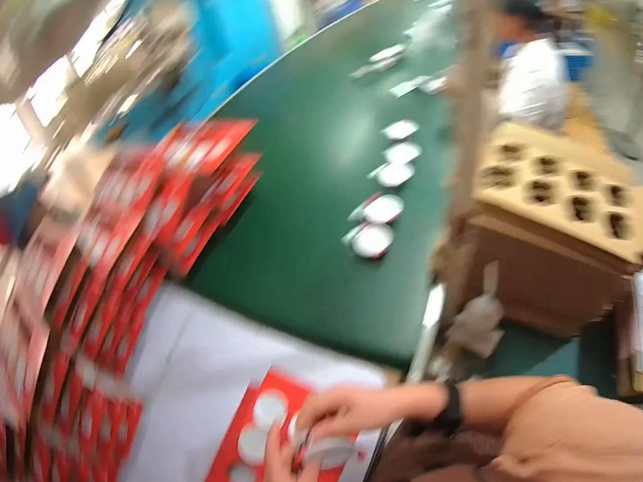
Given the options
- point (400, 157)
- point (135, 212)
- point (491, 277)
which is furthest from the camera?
point (400, 157)

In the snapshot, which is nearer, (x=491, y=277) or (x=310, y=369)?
(x=491, y=277)

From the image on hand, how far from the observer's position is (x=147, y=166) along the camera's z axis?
0.704 meters

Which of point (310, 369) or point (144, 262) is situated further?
point (144, 262)

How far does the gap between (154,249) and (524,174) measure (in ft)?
2.802

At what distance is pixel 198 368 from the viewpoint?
2.092 ft

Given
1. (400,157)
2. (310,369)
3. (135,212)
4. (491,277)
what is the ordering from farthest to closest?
(400,157) > (135,212) > (310,369) > (491,277)

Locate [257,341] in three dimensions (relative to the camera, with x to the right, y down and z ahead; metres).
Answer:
(-0.146, 0.220, 0.643)

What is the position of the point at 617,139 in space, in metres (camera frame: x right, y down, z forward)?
(2.239, -0.792, 1.417)

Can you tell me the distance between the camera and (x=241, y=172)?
0.874 m

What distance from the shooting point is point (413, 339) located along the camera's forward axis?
1.860ft

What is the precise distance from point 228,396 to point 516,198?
69.0 cm

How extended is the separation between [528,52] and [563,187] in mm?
604

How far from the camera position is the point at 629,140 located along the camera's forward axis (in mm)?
1333

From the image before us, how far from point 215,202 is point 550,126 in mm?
1042

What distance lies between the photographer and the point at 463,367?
1.666 ft

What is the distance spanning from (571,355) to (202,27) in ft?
10.500

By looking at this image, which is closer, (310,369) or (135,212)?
(310,369)

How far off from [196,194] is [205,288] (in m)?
0.255

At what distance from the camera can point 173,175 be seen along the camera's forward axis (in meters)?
0.752

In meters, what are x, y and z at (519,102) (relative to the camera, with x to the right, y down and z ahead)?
(0.594, -0.431, 0.726)

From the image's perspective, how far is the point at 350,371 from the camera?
1.809 feet

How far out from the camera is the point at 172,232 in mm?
738
